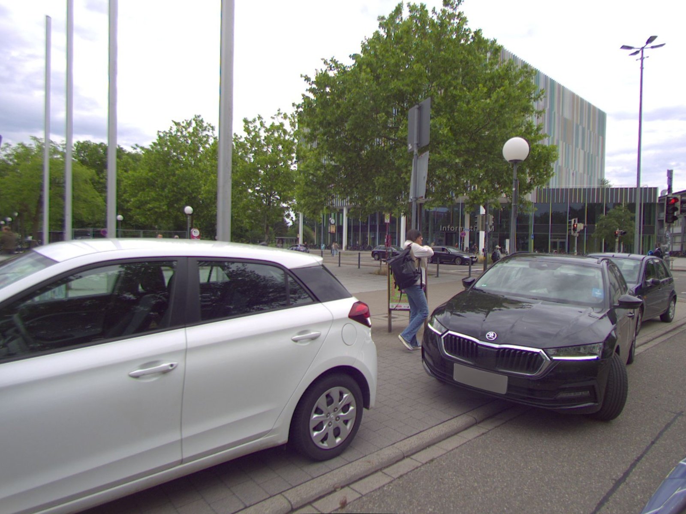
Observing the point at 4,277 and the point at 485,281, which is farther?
the point at 485,281

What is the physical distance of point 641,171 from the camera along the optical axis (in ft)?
89.9

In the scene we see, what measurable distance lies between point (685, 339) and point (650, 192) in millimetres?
66929

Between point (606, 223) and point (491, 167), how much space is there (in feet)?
123

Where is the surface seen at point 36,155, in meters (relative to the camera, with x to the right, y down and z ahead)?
(-14.40, -4.59, 20.23)

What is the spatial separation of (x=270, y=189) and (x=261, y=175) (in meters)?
2.62

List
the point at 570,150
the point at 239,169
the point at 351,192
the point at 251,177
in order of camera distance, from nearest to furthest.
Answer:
the point at 351,192
the point at 239,169
the point at 251,177
the point at 570,150

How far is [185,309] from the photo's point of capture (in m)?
3.74

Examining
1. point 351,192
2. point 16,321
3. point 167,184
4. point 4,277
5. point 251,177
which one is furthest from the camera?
point 167,184

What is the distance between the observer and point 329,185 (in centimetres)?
1916

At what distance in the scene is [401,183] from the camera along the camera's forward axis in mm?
16747

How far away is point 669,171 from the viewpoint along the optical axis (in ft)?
40.7

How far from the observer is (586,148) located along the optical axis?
3051 inches

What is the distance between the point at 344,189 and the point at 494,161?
784 cm

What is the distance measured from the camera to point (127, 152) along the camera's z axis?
6000 centimetres

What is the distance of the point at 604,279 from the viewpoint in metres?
4.81

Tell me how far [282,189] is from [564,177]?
61608 mm

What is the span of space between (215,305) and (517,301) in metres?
2.93

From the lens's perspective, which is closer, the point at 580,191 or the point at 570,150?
the point at 580,191

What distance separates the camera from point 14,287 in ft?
6.54

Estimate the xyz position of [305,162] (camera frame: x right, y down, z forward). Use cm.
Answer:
(-154, -384, 1790)

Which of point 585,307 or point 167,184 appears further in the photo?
point 167,184

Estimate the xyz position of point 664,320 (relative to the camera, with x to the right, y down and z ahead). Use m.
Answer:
(7.10, 1.34, 9.27)
